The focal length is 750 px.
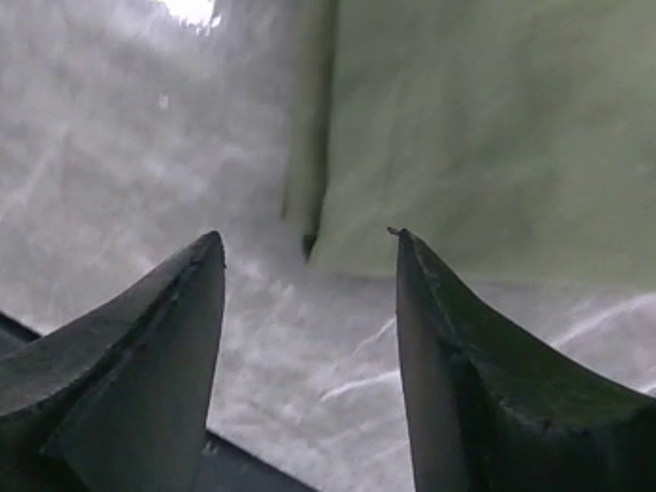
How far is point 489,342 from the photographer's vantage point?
94 mm

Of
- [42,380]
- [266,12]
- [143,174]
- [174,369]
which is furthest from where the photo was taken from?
[143,174]

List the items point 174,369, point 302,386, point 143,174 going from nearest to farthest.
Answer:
point 174,369
point 143,174
point 302,386

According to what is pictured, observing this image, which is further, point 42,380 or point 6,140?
point 6,140

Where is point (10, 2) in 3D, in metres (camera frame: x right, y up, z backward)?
(-0.076, 0.058, -0.174)

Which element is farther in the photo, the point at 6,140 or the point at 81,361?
the point at 6,140

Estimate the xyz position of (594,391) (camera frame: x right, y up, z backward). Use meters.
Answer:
(0.026, -0.014, -0.076)

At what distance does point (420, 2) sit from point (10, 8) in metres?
0.10

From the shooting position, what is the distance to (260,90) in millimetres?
182

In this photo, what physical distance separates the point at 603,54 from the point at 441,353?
0.380ft

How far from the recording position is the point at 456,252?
0.662 ft

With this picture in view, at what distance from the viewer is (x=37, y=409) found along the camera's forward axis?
0.225ft

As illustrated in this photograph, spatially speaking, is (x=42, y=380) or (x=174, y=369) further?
(x=174, y=369)

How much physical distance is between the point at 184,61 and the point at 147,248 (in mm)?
53

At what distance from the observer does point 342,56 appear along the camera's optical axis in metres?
0.18

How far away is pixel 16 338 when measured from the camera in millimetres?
218

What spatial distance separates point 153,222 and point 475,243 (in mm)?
86

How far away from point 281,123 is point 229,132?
1.3 centimetres

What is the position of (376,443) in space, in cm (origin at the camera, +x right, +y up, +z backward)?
(1.5, -5.9, -23.2)

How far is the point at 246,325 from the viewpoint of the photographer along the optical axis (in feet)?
0.70

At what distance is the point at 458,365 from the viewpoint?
0.09 meters

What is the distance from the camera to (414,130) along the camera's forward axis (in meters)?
0.19

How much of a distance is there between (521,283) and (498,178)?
3.2 cm
